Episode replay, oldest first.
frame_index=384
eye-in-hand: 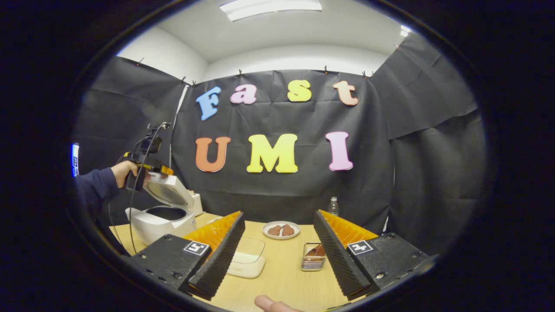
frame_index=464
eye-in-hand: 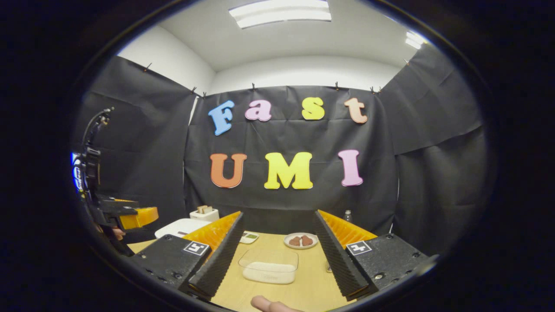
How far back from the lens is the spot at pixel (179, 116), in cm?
roughly 100.2 cm
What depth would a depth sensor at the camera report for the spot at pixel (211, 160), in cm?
roughly 103.3 cm
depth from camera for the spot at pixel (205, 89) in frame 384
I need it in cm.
roughly 105.4 cm
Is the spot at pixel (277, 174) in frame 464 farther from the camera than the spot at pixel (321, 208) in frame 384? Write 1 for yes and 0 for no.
1
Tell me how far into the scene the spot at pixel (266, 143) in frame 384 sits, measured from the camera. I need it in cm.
roughly 99.9 cm
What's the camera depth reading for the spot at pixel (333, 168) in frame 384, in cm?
roughly 88.3 cm
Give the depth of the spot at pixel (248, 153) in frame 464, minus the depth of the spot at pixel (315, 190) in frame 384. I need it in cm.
18.8 cm
